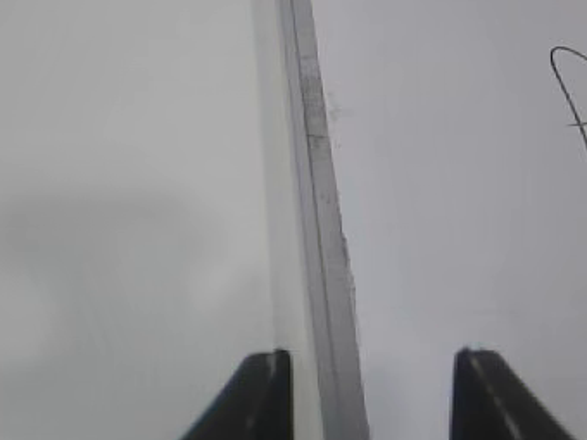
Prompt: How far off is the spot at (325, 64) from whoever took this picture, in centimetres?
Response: About 45 centimetres.

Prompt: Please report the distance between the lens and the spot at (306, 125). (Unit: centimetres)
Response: About 43 centimetres.

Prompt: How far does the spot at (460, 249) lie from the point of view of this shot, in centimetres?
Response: About 38 centimetres.

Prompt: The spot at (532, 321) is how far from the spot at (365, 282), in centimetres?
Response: About 7 centimetres.

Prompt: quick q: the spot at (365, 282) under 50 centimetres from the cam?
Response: Yes.

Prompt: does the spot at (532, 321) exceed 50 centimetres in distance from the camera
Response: No.

